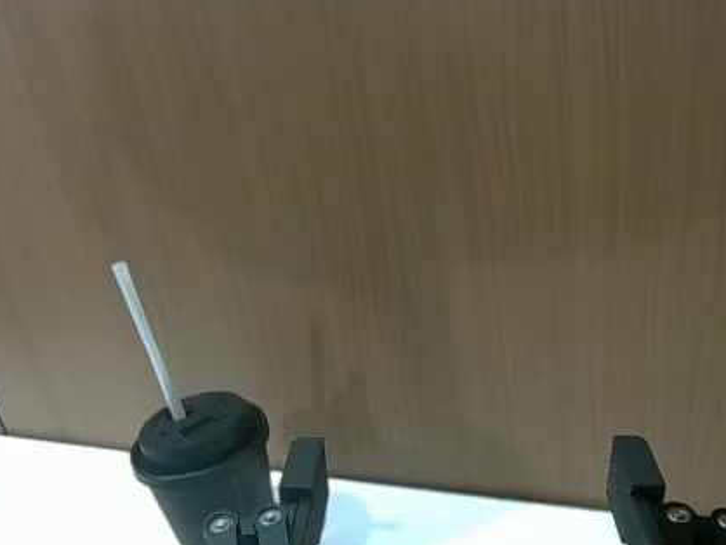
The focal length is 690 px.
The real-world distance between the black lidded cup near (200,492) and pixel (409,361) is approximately 156 millimetres.
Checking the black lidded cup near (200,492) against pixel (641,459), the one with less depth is pixel (641,459).
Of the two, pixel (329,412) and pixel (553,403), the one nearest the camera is pixel (553,403).
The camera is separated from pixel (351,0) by 385 millimetres.
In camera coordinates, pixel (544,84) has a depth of 358 millimetres.
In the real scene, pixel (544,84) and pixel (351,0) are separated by 116 millimetres, point to point.
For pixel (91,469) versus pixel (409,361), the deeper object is pixel (91,469).
